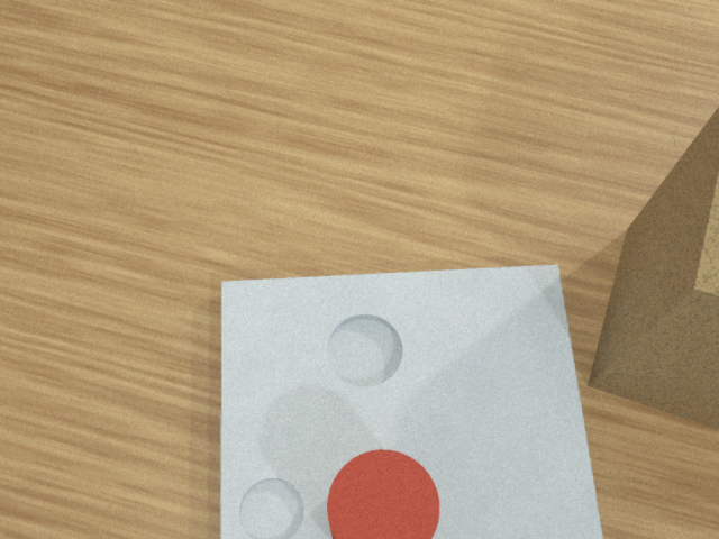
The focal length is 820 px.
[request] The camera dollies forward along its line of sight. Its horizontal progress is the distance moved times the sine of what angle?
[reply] about 22 deg
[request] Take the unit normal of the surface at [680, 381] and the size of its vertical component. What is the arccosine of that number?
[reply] about 90 deg
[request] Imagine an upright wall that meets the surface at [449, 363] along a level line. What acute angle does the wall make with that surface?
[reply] about 90 deg
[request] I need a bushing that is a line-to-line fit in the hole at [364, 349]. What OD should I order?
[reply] about 1.1 inches
